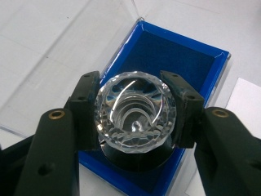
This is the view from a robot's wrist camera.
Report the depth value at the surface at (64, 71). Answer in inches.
Around 6.7 inches

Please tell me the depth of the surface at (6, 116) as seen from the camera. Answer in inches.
Around 6.1 inches

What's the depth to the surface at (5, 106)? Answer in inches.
Around 6.3 inches

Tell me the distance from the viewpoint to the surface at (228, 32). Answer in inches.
Around 6.9 inches

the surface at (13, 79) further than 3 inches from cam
Yep

